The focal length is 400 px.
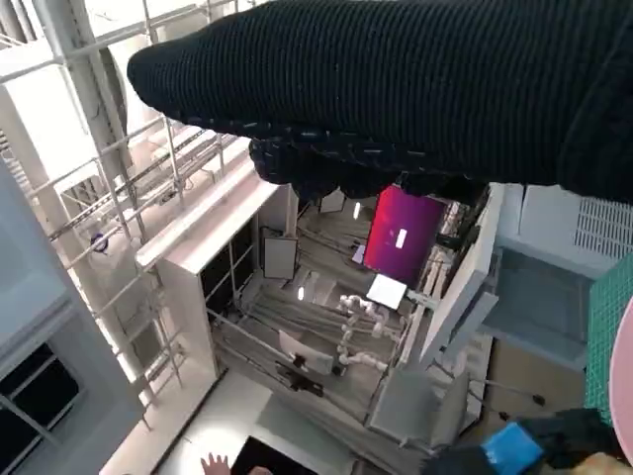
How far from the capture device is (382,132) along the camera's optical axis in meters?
0.07

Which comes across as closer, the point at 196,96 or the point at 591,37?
the point at 591,37

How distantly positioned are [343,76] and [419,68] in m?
0.01

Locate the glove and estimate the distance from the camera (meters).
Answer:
(397, 89), 0.061 meters

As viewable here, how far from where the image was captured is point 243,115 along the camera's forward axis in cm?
7.4

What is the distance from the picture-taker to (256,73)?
68 millimetres

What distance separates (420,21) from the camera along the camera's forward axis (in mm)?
59

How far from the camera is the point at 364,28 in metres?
0.06

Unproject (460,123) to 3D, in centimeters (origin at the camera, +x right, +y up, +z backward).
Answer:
(2.2, 1.7, -6.0)

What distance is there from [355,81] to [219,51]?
0.03 metres

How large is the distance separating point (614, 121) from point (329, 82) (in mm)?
39

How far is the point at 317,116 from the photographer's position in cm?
6.7

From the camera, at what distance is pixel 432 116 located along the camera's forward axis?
6.1 cm

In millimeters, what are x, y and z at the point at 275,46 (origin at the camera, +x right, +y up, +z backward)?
(-7, 31, -66)

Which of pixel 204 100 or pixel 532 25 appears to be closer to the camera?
pixel 532 25

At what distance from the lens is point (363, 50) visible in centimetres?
6.1
